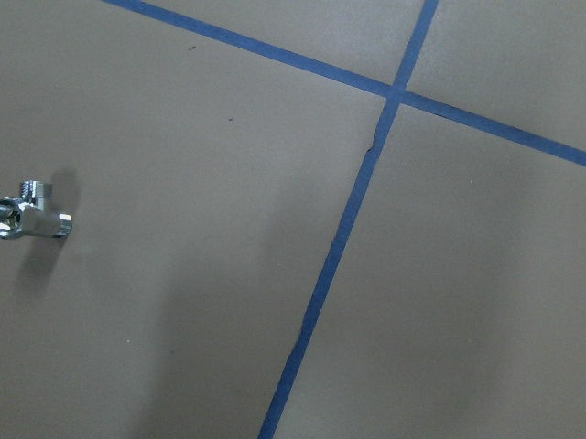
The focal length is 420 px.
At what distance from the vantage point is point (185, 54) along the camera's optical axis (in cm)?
32.7

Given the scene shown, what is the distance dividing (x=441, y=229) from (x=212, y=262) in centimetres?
16.7

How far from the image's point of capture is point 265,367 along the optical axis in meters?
0.30

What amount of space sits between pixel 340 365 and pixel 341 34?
0.801 feet

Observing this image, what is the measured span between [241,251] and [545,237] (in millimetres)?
216

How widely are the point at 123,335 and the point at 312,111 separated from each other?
8.53 inches

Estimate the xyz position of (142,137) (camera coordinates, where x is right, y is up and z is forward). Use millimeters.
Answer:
(-116, 61, 323)

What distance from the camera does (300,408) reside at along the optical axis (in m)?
0.30

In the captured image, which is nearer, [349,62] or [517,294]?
[517,294]

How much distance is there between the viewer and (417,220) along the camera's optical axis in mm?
304

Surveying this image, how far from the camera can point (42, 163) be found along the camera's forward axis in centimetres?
32.6

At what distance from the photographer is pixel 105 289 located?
1.031ft

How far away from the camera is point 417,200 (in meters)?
0.30

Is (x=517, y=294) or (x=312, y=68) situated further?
(x=312, y=68)

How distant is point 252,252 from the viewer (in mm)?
309

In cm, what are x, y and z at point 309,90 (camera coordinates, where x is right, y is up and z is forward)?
(1.2, 9.6, 31.8)

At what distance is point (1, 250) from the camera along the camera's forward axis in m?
0.32

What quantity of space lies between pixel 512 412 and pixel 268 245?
0.666 feet

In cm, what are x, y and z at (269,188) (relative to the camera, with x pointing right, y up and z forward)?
(-1.8, 2.2, 31.3)

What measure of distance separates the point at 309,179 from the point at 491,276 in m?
0.15

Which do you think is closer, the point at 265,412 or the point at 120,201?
the point at 265,412
